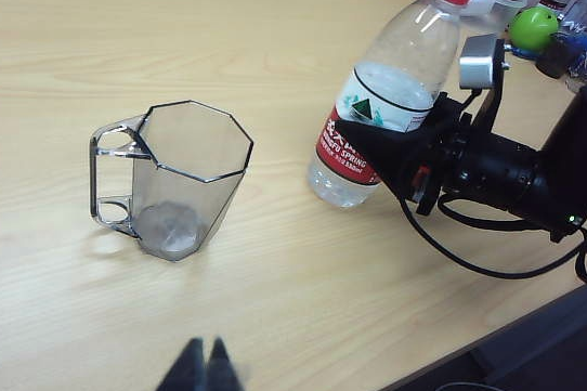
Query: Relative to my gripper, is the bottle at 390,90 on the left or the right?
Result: right
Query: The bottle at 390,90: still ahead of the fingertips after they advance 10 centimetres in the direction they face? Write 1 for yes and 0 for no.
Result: 1
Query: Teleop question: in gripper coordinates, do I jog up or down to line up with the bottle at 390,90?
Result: down
